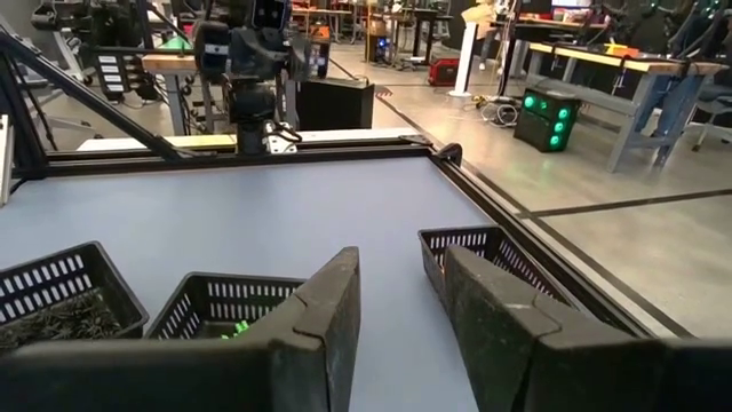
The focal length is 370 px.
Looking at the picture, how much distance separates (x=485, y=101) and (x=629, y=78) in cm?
144.5

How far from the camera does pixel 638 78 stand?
2.951 m

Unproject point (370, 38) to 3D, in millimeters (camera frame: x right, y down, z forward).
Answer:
(75, -2315, 5171)

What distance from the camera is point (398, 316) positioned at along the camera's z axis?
398 mm

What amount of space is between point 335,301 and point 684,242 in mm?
2833

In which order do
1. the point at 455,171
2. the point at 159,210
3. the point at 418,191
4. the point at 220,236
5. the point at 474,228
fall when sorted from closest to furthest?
the point at 474,228, the point at 220,236, the point at 159,210, the point at 418,191, the point at 455,171

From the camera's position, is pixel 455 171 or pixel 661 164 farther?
pixel 661 164

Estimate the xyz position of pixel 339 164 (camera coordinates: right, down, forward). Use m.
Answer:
(-0.051, -0.080, 0.743)

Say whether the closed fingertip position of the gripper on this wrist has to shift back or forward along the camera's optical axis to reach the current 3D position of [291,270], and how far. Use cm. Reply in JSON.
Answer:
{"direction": "forward", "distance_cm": 34.3}

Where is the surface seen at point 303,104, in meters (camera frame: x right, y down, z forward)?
(-0.434, -0.709, 2.647)

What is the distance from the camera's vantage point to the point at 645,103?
286.2cm

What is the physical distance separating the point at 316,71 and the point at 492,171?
2.590 m

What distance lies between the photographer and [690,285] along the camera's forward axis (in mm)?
1814

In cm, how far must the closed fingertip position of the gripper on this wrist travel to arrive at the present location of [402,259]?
38.2

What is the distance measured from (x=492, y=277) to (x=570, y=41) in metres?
4.210

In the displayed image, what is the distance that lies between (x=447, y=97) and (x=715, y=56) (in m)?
2.552

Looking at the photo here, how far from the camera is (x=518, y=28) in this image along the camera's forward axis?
3766 mm

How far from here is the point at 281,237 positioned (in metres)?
0.512

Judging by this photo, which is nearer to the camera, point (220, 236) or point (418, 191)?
point (220, 236)

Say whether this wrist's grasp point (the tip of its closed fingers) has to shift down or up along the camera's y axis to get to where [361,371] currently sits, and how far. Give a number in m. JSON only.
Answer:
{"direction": "down", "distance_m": 0.133}

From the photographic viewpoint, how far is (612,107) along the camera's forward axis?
3.028m

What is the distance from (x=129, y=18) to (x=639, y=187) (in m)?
3.494

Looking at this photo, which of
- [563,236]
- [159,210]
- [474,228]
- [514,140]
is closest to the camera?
[474,228]

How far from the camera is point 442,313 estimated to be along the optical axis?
1.326 feet

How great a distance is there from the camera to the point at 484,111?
4.277 metres

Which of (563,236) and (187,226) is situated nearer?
(187,226)

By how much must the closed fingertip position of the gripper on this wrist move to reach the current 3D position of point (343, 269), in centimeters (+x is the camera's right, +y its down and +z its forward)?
(-1.5, -0.3, -2.2)
